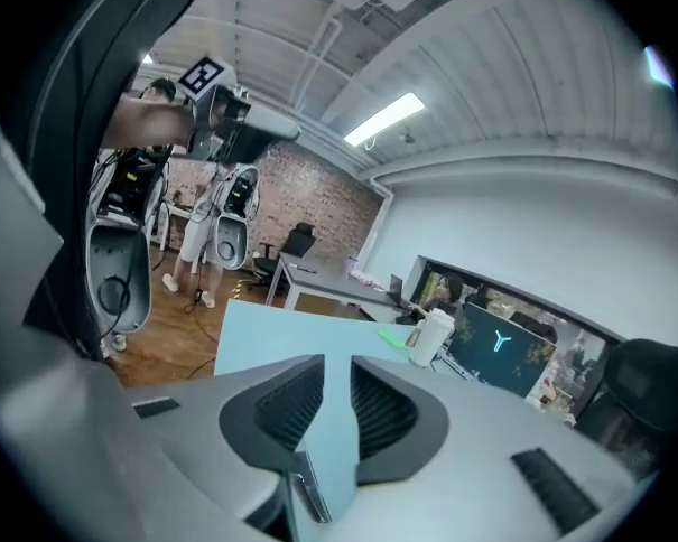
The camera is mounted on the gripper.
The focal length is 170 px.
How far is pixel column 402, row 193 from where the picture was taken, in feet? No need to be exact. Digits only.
9
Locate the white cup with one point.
column 429, row 334
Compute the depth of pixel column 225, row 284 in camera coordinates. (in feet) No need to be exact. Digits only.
6
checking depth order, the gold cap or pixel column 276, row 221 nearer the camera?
No gold cap visible.
